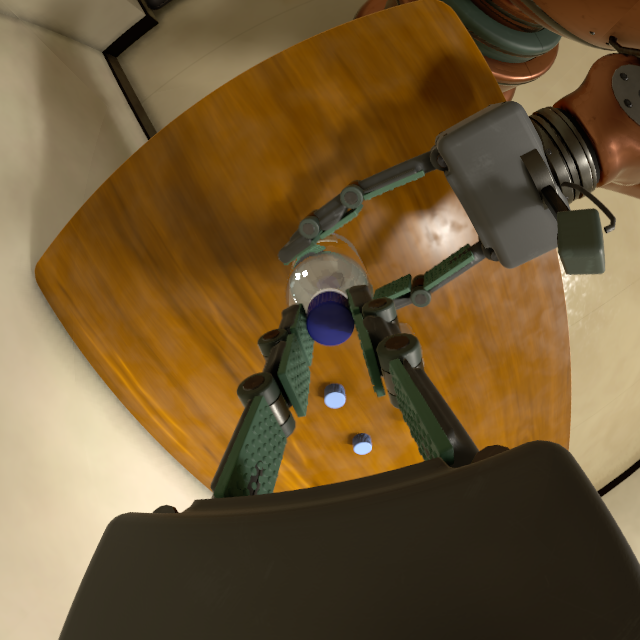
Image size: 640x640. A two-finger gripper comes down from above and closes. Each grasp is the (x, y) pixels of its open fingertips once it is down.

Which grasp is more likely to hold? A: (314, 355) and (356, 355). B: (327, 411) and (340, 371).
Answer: B

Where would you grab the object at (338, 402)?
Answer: [[315, 393], [354, 391]]

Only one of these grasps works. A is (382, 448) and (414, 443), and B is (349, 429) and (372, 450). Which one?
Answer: B

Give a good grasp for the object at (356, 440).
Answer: [[344, 442], [379, 438]]

